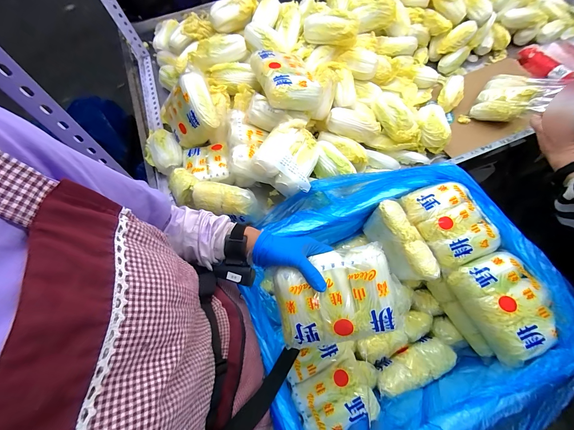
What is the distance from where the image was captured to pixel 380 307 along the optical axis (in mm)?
375

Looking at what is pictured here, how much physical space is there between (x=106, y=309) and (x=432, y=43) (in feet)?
3.829

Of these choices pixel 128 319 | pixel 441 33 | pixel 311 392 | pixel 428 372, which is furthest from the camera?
pixel 441 33

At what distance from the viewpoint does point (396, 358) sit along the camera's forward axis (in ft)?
1.968

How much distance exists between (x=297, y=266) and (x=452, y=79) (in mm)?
859

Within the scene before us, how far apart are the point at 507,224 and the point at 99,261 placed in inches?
27.96

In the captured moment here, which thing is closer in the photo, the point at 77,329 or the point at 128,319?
the point at 77,329

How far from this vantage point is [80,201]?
0.639ft

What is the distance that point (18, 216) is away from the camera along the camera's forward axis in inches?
6.35

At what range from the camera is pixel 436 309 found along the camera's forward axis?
0.636 meters

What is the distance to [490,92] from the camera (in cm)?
78.1

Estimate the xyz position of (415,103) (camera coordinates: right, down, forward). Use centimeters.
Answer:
(41.4, -36.1, 83.0)

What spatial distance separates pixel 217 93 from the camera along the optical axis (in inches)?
27.27

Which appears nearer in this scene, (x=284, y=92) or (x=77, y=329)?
(x=77, y=329)

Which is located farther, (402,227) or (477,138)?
(477,138)

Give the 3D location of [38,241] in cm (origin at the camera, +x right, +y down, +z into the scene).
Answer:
(-15.9, 1.7, 16.4)

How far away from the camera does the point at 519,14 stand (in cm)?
92.4

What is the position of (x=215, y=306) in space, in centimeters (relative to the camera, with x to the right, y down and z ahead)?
(-10.6, 13.6, 38.1)

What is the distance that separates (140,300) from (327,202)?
0.455 m

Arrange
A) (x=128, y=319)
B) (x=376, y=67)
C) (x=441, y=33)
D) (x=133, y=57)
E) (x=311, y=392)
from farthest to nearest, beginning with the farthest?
(x=133, y=57) → (x=441, y=33) → (x=376, y=67) → (x=311, y=392) → (x=128, y=319)

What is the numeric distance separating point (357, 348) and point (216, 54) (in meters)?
0.835

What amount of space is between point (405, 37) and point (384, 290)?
0.860m

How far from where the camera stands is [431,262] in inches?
20.74
